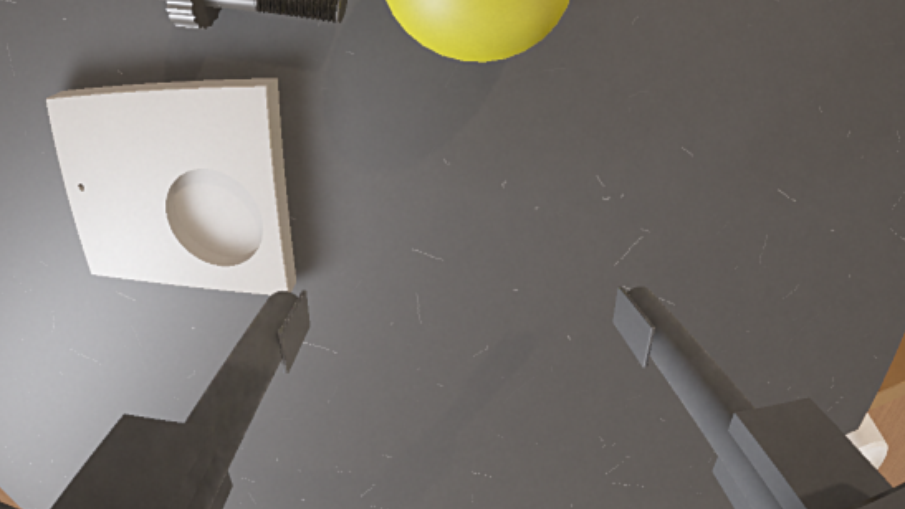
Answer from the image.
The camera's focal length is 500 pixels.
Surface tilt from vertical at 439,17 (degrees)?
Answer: 52°
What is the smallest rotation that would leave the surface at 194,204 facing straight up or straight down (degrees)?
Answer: 0°
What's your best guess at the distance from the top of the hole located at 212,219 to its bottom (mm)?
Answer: 9 millimetres
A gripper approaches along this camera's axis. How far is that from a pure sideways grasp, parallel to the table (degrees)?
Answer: 58°
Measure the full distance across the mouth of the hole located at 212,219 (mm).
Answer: 47 millimetres
